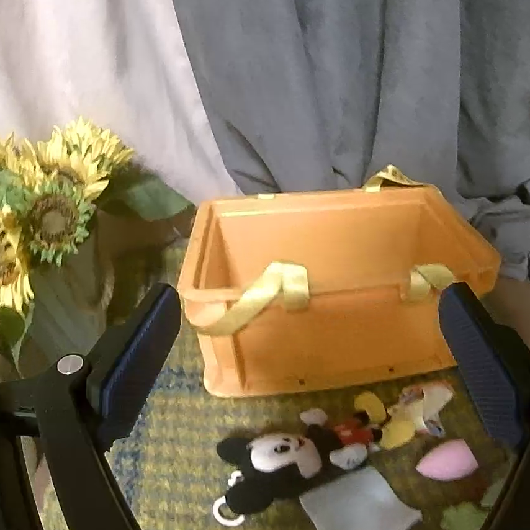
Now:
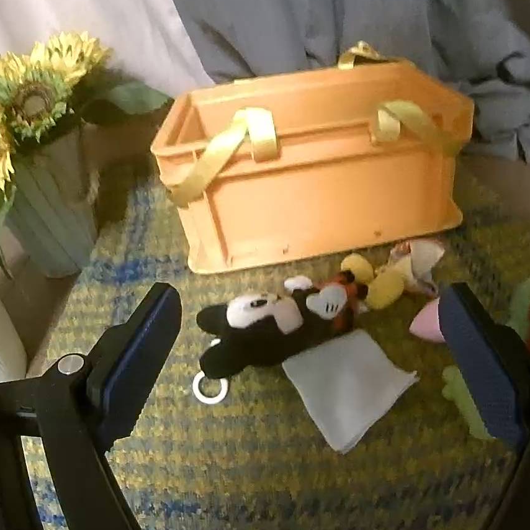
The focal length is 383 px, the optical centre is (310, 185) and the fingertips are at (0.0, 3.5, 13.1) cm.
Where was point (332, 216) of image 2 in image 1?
[350, 353]
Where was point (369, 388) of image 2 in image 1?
[377, 521]
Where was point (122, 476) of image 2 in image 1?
out of view
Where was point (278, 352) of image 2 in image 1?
[296, 489]
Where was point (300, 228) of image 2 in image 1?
[318, 363]
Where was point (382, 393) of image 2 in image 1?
[389, 527]
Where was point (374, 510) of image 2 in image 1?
out of view
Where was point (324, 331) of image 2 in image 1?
[340, 472]
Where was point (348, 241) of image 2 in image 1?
[362, 376]
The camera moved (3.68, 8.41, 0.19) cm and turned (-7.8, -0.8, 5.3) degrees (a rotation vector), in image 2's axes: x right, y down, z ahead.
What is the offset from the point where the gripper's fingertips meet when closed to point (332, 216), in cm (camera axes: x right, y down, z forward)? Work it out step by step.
In image 1: (350, 353)
Lens distortion: too large to triangulate
Depth by eye: about 36.9 cm
Right of the camera = (x - centre x) * depth / focal length = (332 - 310) * 36.9 / 383 = 2.1 cm
Down from the camera = (y - centre y) * depth / focal length = (216 - 185) * 36.9 / 383 = 3.0 cm
From the fingertips = (right, down, depth) - fingertips = (2.1, 3.0, 36.9) - (0.0, 3.5, 13.1) = (2.1, -0.5, 23.8) cm
Between the fingers? no
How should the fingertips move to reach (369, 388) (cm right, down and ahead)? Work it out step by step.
In image 1: (377, 521)
Lens distortion: too large to triangulate
Depth by eye: about 24.0 cm
Right of the camera: about 4.2 cm
Down from the camera: about 14.3 cm
From the fingertips = (right, down, depth) - fingertips = (4.2, 14.3, 24.0) - (0.0, 3.5, 13.1) = (4.2, 10.8, 10.9) cm
Between the fingers? no
